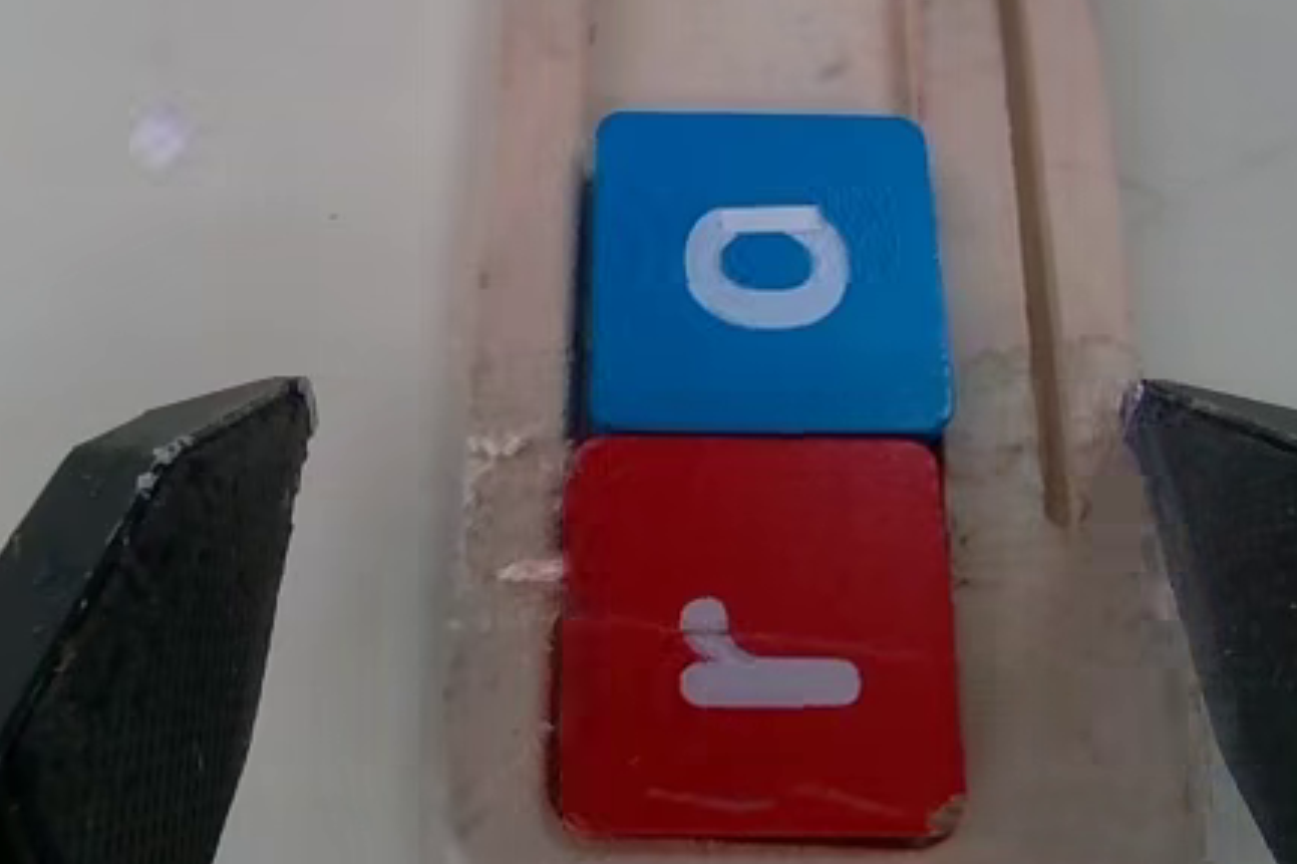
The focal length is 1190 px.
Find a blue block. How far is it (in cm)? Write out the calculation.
Position in the image: (768, 299)
Edges: (591, 271), (940, 277)
Apparent size = √((940 − 591)² + (277 − 271)²) = 349 px
Physical size ≈ 3.0 cm
Distance = focal length × physical size / apparent size = 1190 × 3.0 / 349 = 10.2 cm
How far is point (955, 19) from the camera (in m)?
0.119
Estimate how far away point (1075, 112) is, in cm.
11.4
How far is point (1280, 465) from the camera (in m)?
0.079
